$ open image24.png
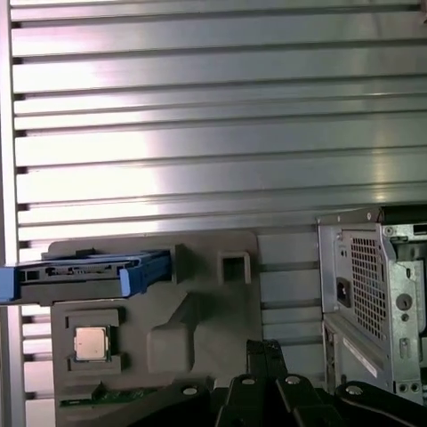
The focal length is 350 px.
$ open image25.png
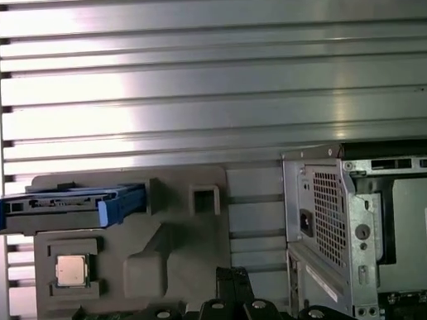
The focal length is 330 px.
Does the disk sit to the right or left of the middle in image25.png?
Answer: left
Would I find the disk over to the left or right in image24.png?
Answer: left
